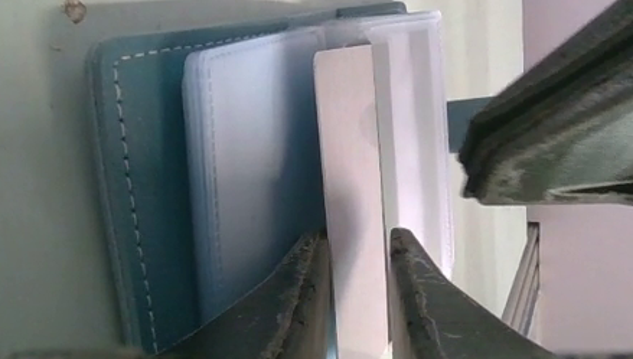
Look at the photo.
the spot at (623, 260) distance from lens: 65.0 cm
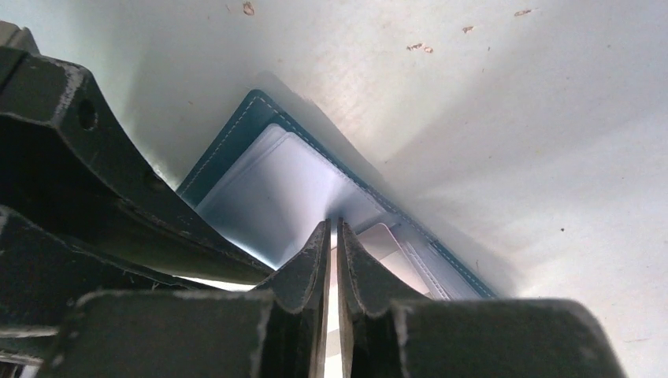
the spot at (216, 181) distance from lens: 15.6 cm
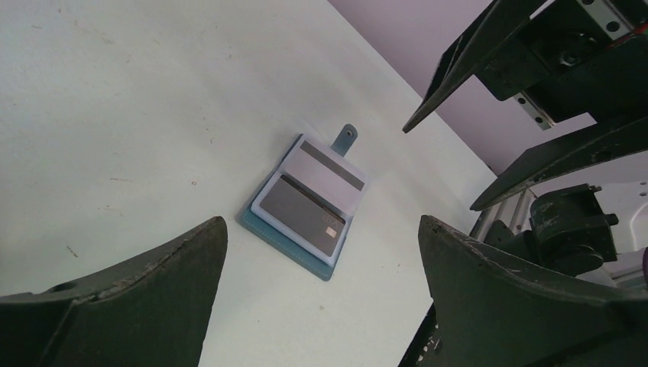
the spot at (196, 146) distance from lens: 32.4 cm
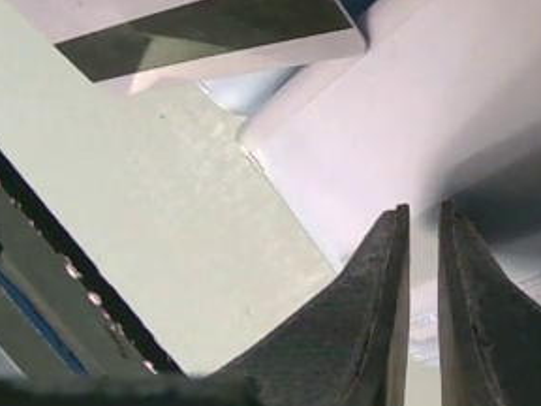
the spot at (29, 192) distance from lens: 31.5 cm
